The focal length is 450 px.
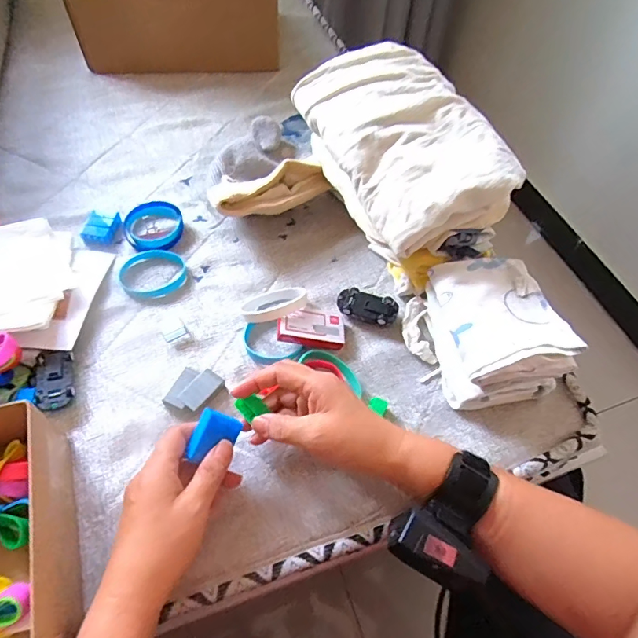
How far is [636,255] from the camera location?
845 millimetres

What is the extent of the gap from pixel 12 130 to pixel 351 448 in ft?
2.159

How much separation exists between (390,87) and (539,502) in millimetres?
411

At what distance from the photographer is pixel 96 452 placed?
0.400 metres

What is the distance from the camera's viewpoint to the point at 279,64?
2.537 feet

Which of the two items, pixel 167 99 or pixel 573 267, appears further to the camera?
pixel 573 267

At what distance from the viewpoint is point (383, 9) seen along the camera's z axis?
3.811ft

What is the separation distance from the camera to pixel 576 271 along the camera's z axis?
1140mm

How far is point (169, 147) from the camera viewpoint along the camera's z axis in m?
0.643

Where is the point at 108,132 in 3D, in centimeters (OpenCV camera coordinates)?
(-30.6, -27.0, 65.1)

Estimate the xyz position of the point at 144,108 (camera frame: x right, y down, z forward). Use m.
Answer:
(-0.268, -0.321, 0.687)

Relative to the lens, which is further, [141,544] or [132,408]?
[132,408]

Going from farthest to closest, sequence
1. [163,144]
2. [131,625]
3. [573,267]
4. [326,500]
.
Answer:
[573,267], [163,144], [326,500], [131,625]

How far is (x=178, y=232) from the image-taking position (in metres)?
0.545

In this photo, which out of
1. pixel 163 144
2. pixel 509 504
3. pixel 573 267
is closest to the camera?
pixel 509 504

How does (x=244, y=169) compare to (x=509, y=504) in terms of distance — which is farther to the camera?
(x=244, y=169)

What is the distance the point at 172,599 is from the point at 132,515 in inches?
3.52

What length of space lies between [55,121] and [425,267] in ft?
1.891

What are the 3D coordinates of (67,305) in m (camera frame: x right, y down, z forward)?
(-0.260, -0.014, 0.465)

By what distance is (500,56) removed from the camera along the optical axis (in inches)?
41.15

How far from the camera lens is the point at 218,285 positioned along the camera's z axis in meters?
0.513

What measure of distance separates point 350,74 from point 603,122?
0.471m

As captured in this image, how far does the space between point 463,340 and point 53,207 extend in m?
0.510
